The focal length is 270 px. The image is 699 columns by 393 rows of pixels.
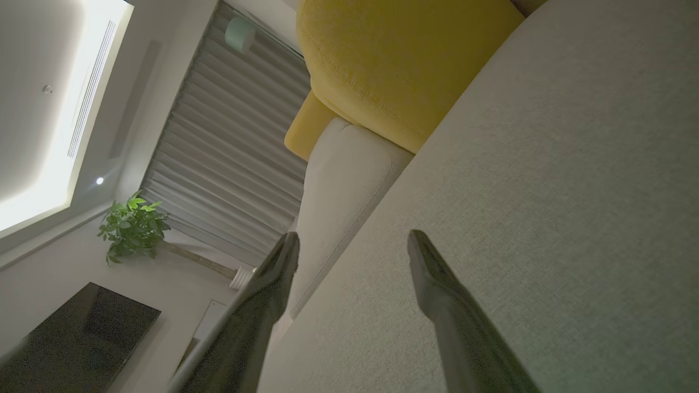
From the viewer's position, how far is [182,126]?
11.576 feet

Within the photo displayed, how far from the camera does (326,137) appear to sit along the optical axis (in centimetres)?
213.9

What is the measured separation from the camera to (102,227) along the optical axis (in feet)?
9.847

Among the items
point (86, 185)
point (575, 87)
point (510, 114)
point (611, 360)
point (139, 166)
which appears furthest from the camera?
point (139, 166)

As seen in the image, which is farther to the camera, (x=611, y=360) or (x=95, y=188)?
(x=95, y=188)

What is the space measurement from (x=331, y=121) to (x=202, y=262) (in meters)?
2.444

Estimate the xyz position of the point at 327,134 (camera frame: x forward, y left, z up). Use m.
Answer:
(2.236, 0.189, 0.702)

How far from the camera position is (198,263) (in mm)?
3465

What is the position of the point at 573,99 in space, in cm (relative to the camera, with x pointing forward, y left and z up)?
(21.0, -18.0, 9.6)

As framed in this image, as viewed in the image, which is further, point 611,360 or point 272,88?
point 272,88

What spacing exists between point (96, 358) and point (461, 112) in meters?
3.085

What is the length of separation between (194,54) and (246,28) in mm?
958

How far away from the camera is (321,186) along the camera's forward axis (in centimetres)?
109.0

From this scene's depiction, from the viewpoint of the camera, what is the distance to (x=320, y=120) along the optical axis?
278.9cm

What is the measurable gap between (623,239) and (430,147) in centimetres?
29.0

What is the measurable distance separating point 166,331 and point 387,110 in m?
3.224

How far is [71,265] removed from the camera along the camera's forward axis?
265.6 centimetres

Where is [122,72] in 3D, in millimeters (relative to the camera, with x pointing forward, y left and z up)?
(2708, 2384, 1531)

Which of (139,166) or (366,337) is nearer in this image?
(366,337)

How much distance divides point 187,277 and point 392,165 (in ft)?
11.878

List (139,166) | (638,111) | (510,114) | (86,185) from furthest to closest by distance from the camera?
1. (139,166)
2. (86,185)
3. (510,114)
4. (638,111)

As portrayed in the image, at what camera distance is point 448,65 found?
487mm

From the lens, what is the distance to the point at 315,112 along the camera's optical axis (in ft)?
9.026
